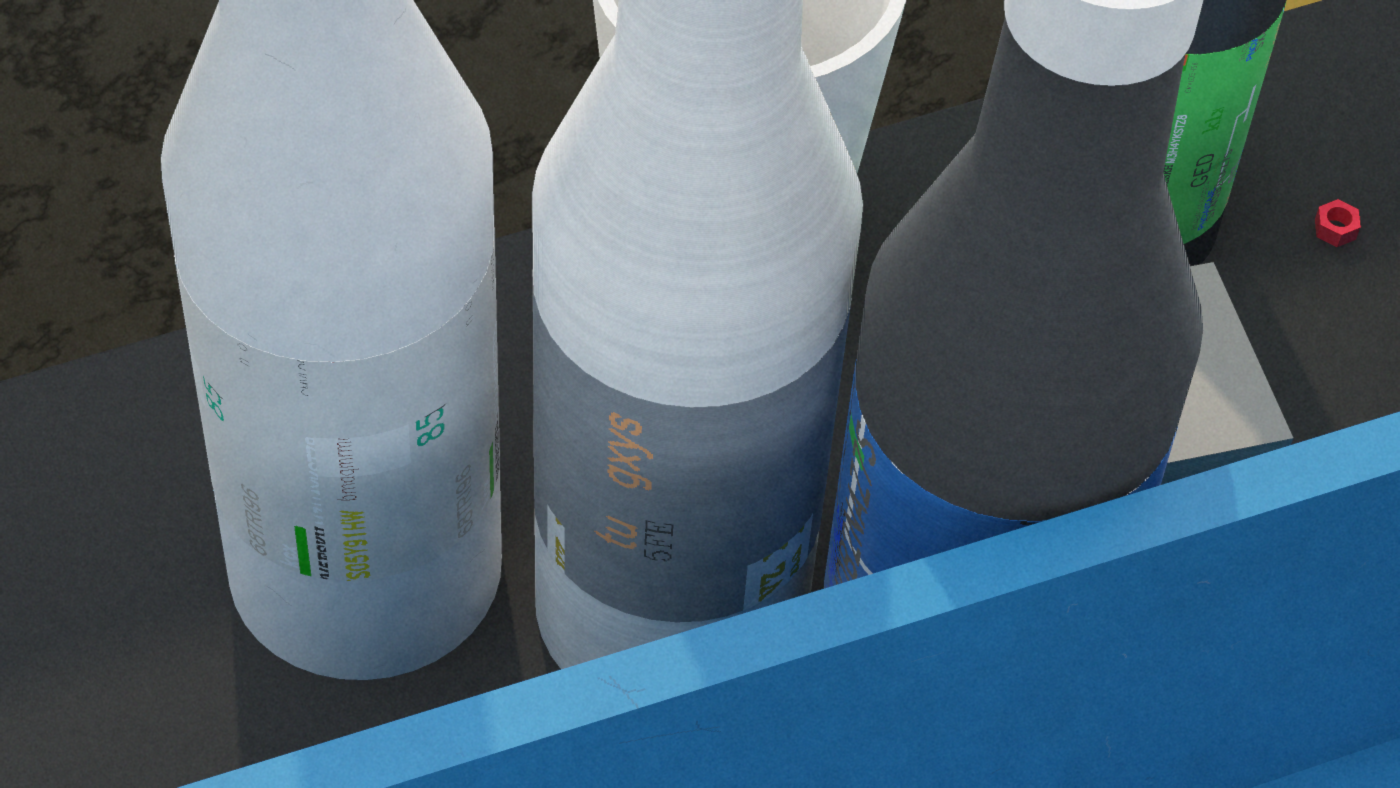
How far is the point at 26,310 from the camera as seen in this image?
1063mm

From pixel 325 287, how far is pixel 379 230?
15 mm

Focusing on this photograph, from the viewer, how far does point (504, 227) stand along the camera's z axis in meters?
1.14

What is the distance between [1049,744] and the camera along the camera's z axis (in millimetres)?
564

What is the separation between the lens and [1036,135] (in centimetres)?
46.4

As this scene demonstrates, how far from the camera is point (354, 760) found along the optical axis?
1.584 feet

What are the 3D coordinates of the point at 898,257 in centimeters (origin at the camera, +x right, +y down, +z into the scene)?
(3.5, -2.4, 51.0)

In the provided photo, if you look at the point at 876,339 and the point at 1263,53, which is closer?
the point at 876,339

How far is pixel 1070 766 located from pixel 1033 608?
71mm

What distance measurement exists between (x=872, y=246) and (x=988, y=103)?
23.1 centimetres

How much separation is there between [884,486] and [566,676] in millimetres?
76

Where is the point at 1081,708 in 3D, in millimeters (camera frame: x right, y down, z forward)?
(72, 60, 556)

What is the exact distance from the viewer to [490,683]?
0.63 metres

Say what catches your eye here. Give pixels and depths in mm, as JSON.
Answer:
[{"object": "bottle", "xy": [1028, 300], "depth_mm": 487}]

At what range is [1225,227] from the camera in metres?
0.71

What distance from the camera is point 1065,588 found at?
1.687 feet

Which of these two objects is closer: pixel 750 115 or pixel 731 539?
pixel 750 115

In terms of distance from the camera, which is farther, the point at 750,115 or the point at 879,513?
the point at 879,513
